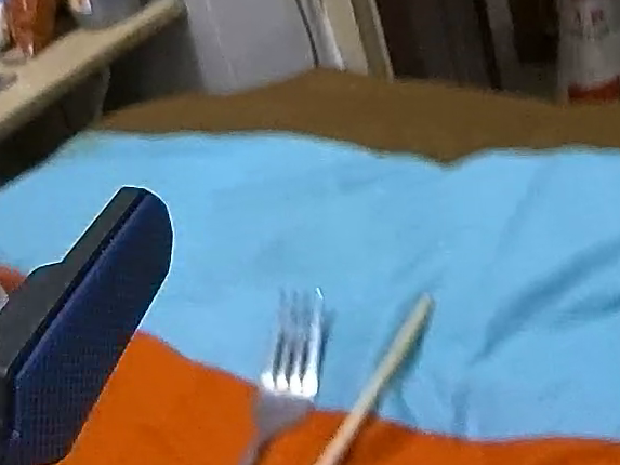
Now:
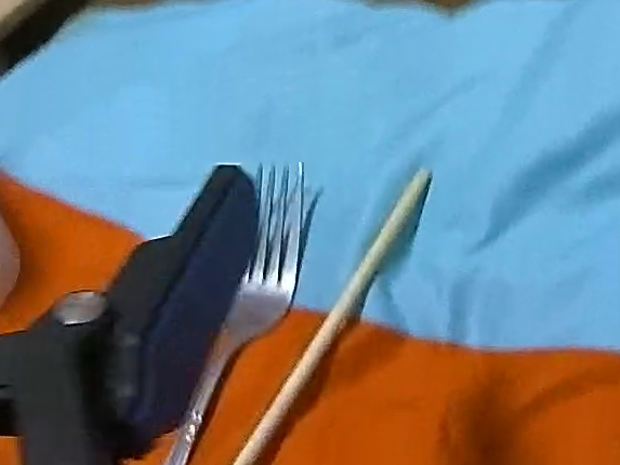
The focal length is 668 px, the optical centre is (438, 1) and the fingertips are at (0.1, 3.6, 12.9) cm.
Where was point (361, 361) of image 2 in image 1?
[379, 450]
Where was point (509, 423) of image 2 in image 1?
out of view
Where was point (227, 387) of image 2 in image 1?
out of view
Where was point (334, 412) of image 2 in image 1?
out of view
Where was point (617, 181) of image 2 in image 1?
[593, 306]
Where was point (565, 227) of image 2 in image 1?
[549, 343]
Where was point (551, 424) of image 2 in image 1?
out of view
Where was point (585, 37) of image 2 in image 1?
[561, 191]
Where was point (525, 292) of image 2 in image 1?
[516, 395]
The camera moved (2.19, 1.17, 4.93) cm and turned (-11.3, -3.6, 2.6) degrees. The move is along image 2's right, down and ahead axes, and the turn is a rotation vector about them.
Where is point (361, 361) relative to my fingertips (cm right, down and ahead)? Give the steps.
Same point in image 1: (379, 450)
Lens distortion: too large to triangulate
Depth ≈ 17.8 cm
Right of the camera ≈ -2.3 cm
Down from the camera ≈ 10.8 cm
Offset = (right, down, depth) - fingertips = (-2.3, 10.8, 17.8) - (0.1, 3.6, 12.9) = (-2.4, 7.2, 4.9) cm
Between the fingers? no
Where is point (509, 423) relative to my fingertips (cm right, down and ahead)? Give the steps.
Same point in image 1: out of view, so can't triangulate
Depth ≈ 15.0 cm
Right of the camera ≈ 1.9 cm
Down from the camera ≈ 11.1 cm
Offset = (right, down, depth) - fingertips = (1.9, 11.1, 15.0) - (0.1, 3.6, 12.9) = (1.8, 7.5, 2.1) cm
Between the fingers? no
